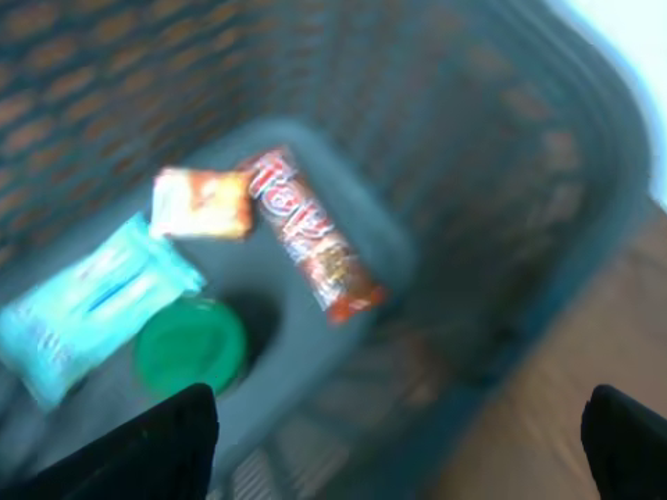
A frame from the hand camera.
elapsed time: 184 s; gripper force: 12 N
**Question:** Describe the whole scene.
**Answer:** A dark plastic basket with slotted sides holds a few packaged items and a round green object. The view is blurry, with dark gripper tips at the bottom edge and a brown surface outside the basket.

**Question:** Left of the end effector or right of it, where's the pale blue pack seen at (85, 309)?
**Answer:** Left

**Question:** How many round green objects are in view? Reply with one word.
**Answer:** One

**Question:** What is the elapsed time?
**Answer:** 184 s

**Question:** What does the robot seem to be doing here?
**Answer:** Picking or placing items in a basket

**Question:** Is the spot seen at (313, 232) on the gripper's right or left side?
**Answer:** Left

